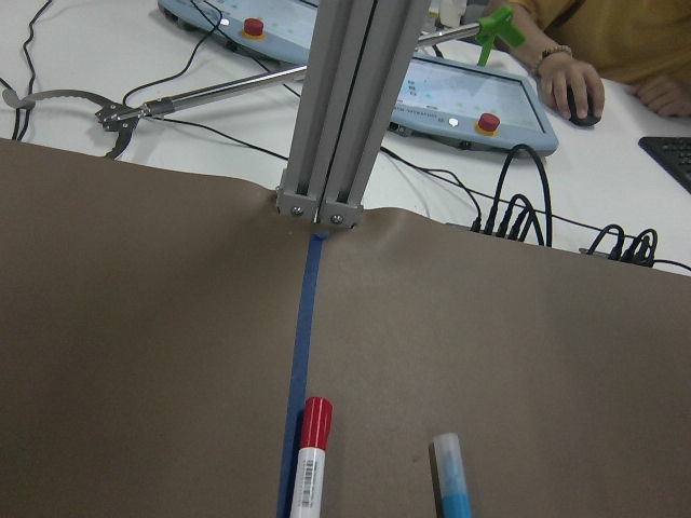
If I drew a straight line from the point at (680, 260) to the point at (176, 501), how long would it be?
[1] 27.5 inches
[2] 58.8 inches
1
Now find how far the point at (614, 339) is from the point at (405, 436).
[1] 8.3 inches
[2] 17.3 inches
1
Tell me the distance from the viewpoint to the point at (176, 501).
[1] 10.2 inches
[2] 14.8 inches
1
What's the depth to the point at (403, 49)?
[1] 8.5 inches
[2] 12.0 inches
2
